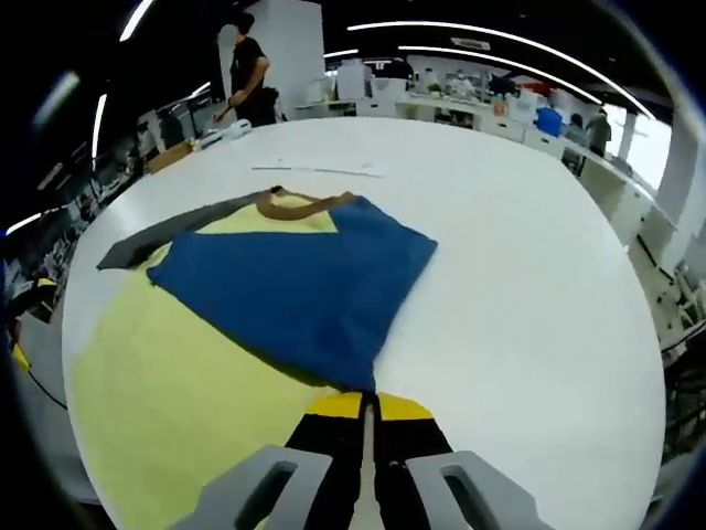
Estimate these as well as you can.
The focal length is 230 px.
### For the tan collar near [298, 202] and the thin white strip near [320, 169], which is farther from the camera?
thin white strip

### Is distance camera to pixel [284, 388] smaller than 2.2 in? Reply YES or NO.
NO

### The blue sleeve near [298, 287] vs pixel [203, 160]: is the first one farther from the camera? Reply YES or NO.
NO

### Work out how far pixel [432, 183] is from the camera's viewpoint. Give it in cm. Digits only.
27.2

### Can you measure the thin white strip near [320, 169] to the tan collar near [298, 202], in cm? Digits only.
11.9

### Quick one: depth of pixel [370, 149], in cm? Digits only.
39.8

